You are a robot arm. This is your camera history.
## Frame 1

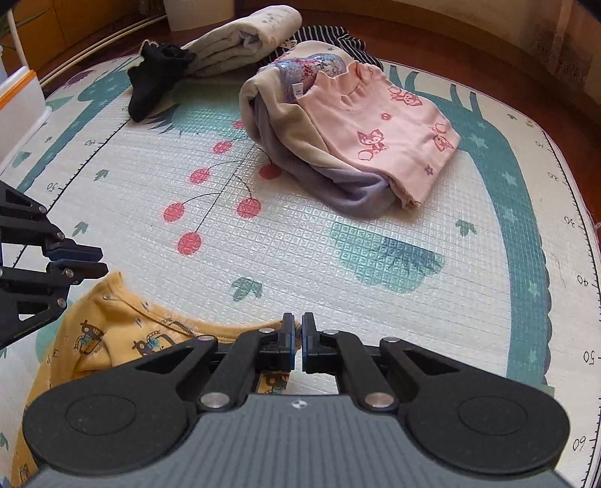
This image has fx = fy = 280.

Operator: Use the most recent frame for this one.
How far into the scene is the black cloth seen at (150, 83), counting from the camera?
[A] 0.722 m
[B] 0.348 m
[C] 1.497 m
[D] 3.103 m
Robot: [B]
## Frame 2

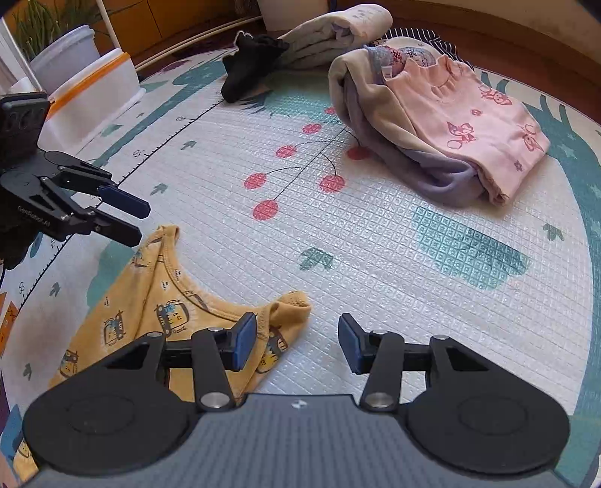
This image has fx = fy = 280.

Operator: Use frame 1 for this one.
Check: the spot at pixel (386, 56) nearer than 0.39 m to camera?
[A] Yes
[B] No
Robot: [B]
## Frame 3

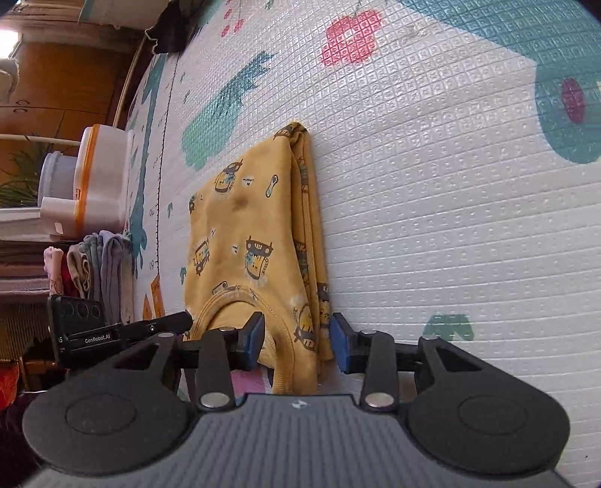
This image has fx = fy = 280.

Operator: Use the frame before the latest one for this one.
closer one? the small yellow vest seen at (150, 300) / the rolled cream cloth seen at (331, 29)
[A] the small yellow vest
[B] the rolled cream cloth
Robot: [A]
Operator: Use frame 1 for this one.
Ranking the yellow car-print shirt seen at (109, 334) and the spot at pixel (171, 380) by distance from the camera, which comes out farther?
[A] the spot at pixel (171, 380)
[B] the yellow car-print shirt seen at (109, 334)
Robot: [B]
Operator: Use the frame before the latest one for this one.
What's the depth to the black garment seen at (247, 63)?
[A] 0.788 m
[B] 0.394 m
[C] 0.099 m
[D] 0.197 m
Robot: [B]
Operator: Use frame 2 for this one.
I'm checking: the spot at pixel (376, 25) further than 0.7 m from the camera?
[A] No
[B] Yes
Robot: [A]
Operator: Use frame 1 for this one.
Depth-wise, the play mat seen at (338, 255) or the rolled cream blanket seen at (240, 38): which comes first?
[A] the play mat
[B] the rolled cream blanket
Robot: [A]
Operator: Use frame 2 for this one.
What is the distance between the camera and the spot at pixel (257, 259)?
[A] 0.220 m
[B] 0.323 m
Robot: [A]
